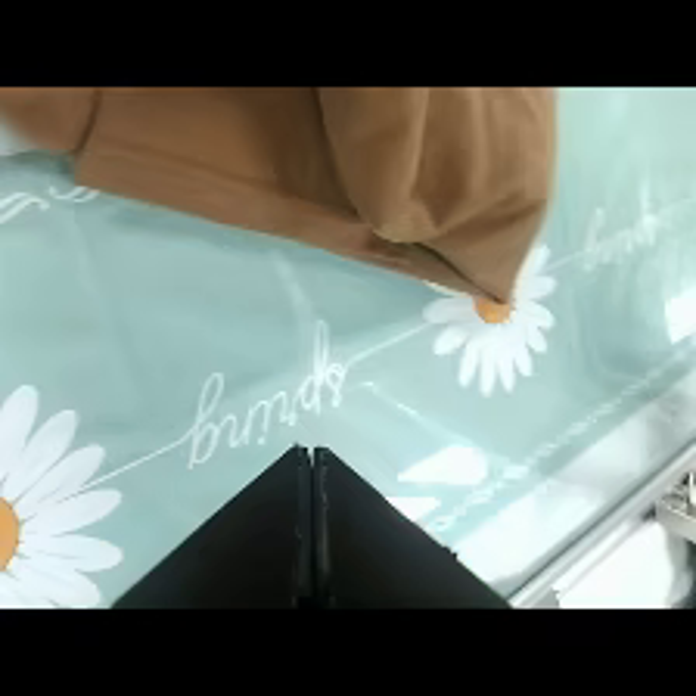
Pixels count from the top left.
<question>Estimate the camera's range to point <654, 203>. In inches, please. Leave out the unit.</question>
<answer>21.6</answer>
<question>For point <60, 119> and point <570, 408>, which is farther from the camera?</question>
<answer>point <570, 408></answer>
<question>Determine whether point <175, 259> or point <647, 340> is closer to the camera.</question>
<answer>point <175, 259></answer>
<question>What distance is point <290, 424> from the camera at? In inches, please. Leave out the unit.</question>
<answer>14.3</answer>
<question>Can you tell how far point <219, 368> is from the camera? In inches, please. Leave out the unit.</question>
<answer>13.3</answer>
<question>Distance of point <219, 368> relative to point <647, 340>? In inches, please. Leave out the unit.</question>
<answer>14.2</answer>
